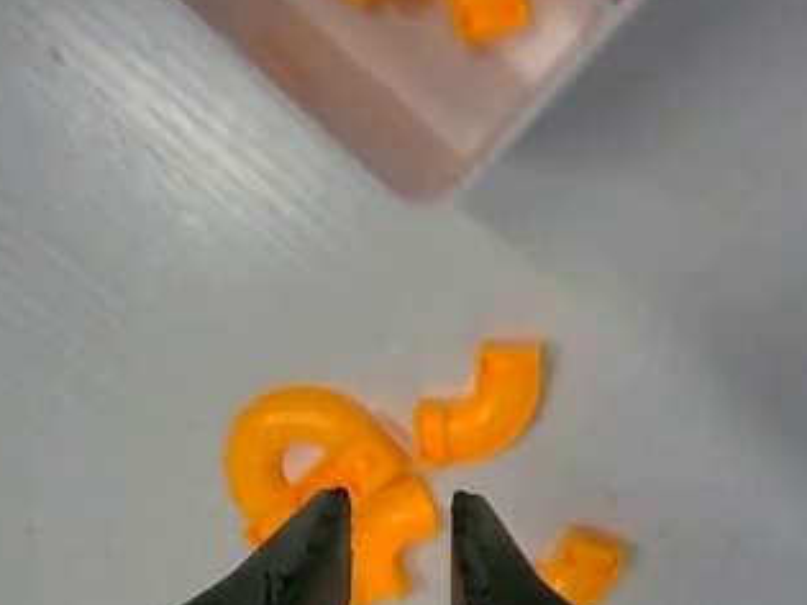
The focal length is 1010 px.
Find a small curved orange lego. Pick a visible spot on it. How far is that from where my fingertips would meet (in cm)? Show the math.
Where the fingertips would meet: pixel (396, 515), depth: about 14.9 cm
Small curved orange lego: pixel (585, 562), depth: about 26.6 cm
Ahead = object depth - fingertip depth = 26.6 - 14.9 = 11.7 cm
Right of the fingertips: about 4.6 cm
Down from the fingertips: about 2.7 cm
Distance = sqrt(ahead^2 + right^2 + down^2) = sqrt(11.7^2 + 4.6^2 + 2.7^2) = 12.9 cm
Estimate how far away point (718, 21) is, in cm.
22.2
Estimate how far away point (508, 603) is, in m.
0.098
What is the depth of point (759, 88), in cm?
22.5
